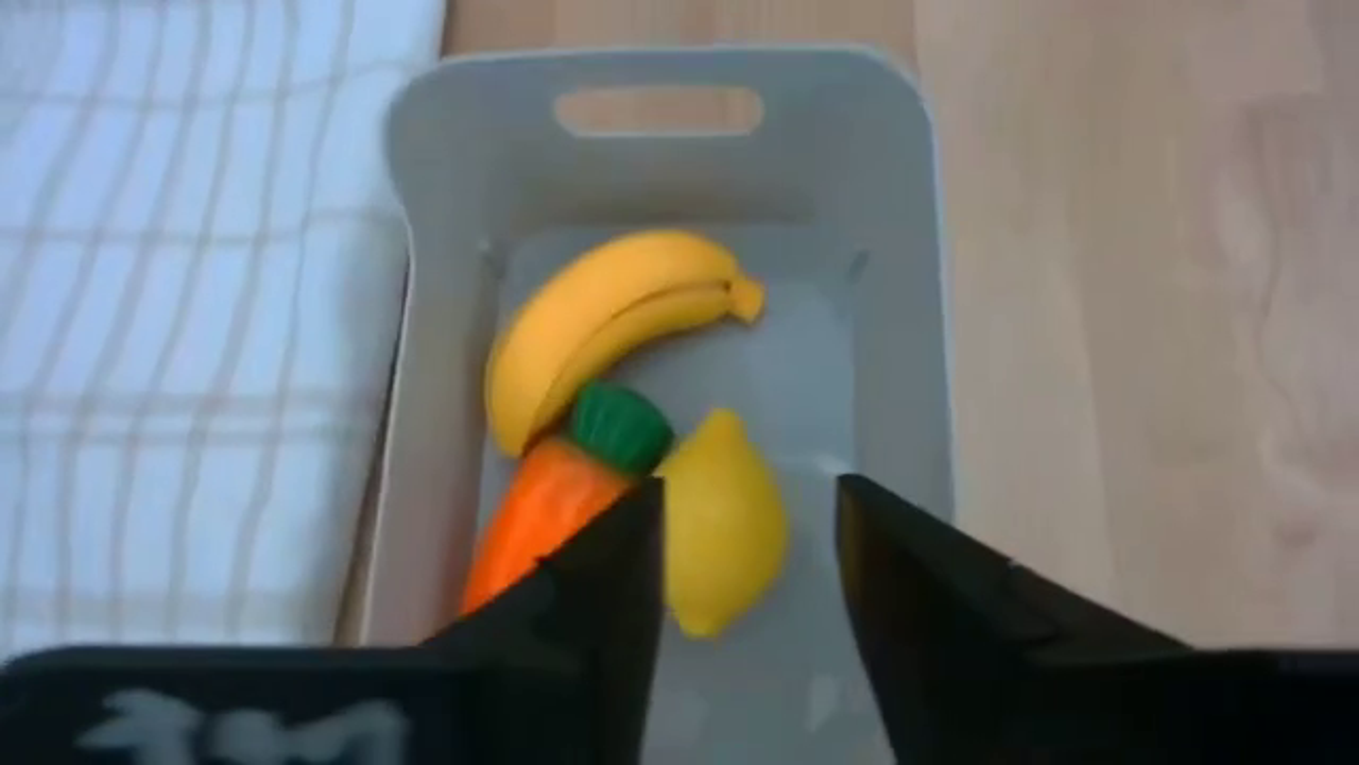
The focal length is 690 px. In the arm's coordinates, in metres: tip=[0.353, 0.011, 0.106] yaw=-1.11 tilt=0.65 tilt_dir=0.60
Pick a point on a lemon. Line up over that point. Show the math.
Lemon: pixel (723, 521)
Spot straight below the gripper: (753, 536)
Gap right in the picture ≈ -0.008 m
Gap up in the picture ≈ 0.004 m
Picture right, in the arm's axes = (cos(yaw), sin(yaw)) = (cos(-1.11), sin(-1.11)) = (0.445, -0.896)
Picture up, in the arm's axes = (-sin(yaw), cos(yaw)) = (0.896, 0.445)
Move = gap right × picture right + gap up × picture up = -0.008 × (0.445, -0.896) + 0.004 × (0.896, 0.445) = (0.000, 0.009) m
New position = tip + move = (0.353, 0.011) + (0.000, 0.009) = (0.353, 0.020) m
Length of the move = √(0.000² + 0.009²) = 0.009 m
Lined up already (within 0.02 m)? 0.009 < 0.02, so yes
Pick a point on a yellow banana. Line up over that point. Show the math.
Yellow banana: pixel (606, 319)
Spot straight below the gripper: (753, 536)
Gap right in the picture ≈ -0.041 m
Gap up in the picture ≈ 0.063 m
Picture right, in the arm's axes = (cos(yaw), sin(yaw)) = (cos(-1.11), sin(-1.11)) = (0.445, -0.896)
Picture up, in the arm's axes = (-sin(yaw), cos(yaw)) = (0.896, 0.445)
Move = gap right × picture right + gap up × picture up = -0.041 × (0.445, -0.896) + 0.063 × (0.896, 0.445) = (0.038, 0.065) m
New position = tip + move = (0.353, 0.011) + (0.038, 0.065) = (0.391, 0.076) m
Length of the move = √(0.038² + 0.065²) = 0.075 m
Lined up already (within 0.02 m)? 0.075 ≥ 0.02, so no
